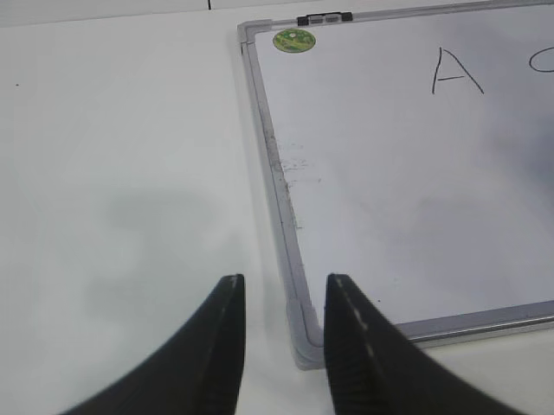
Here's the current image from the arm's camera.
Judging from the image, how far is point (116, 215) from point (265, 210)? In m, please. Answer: They're about 0.134 m apart.
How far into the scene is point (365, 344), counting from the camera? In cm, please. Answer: 8.1 cm from the camera.
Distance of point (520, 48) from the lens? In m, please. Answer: Around 0.534 m.
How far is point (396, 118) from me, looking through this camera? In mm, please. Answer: That's 453 mm.
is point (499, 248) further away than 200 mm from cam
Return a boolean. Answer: True
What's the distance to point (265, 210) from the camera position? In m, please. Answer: Roughly 0.386 m from the viewpoint.
